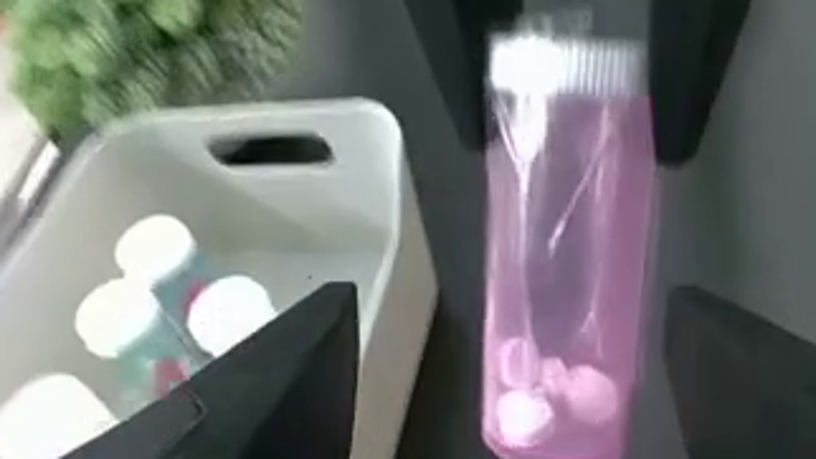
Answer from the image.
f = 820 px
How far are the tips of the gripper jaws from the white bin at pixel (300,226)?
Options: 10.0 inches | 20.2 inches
10.0 inches
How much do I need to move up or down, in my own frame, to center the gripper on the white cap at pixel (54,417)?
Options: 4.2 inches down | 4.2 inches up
4.2 inches down
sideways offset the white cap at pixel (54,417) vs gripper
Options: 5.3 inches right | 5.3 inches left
5.3 inches left
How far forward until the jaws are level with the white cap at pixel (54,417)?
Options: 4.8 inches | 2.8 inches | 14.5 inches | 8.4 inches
4.8 inches
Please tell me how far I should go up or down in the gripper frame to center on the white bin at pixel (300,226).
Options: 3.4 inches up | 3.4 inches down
3.4 inches down
